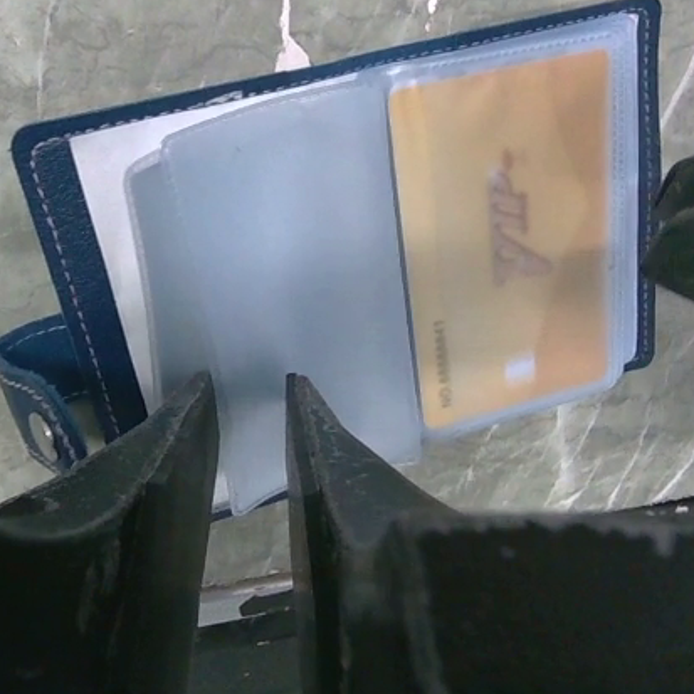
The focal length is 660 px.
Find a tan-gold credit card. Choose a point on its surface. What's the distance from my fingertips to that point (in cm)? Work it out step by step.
Where the fingertips would meet: pixel (282, 395), depth: about 14.9 cm
Tan-gold credit card: pixel (501, 148), depth: about 15.4 cm
Forward = object depth - fingertip depth = 15.4 - 14.9 = 0.5 cm
Right of the fingertips: about 5.1 cm
Down from the fingertips: about -5.7 cm
Straight-line distance = sqrt(forward^2 + right^2 + down^2) = sqrt(0.5^2 + 5.1^2 + (-5.7)^2) = 7.7 cm
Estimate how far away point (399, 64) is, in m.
0.148
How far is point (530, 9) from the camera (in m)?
0.157
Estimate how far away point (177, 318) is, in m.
0.142
